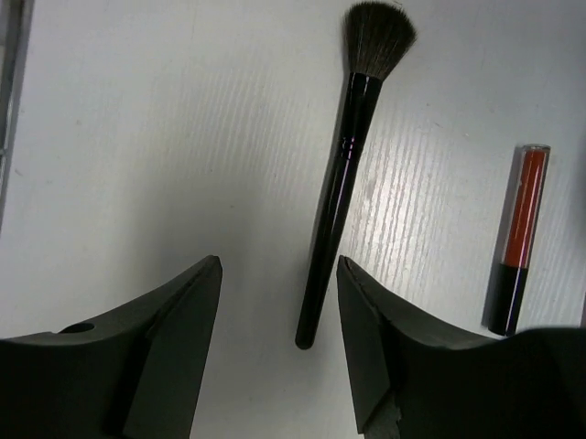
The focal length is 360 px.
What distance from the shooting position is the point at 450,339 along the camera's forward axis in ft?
0.221

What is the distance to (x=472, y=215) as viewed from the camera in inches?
7.79

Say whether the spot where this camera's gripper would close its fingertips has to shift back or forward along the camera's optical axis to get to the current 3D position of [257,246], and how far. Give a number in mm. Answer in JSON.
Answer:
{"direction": "forward", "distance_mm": 54}

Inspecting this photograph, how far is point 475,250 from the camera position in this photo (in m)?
0.199

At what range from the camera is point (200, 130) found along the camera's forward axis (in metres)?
0.201

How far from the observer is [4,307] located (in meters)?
0.211

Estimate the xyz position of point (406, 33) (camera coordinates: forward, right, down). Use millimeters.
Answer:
(190, 60, -102)

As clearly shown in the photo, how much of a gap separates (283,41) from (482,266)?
167mm

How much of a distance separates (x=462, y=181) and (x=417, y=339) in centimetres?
15.6

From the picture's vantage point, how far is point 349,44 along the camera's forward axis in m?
0.191

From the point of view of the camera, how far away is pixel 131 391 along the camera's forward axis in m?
0.069

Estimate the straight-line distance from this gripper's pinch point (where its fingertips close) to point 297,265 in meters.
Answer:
0.054

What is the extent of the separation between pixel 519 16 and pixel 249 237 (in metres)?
0.190

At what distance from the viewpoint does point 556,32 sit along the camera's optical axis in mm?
192

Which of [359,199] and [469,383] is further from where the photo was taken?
[359,199]

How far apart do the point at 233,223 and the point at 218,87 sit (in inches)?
3.02

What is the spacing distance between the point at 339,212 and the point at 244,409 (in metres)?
0.127

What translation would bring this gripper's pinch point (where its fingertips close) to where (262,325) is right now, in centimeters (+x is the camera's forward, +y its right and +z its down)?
(5.6, -1.1, 4.1)

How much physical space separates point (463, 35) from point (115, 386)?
0.734 ft

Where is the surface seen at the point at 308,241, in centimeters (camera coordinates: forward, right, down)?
(20.2, 0.8, 1.0)

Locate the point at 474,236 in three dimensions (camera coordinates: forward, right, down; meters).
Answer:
(0.198, 0.101, 0.006)

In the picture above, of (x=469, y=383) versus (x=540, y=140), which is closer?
(x=469, y=383)

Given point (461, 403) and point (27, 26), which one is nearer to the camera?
point (461, 403)

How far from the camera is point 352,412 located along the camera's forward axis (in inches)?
8.10

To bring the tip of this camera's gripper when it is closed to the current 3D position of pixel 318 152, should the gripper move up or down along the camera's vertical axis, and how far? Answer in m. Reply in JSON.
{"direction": "up", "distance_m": 0.057}
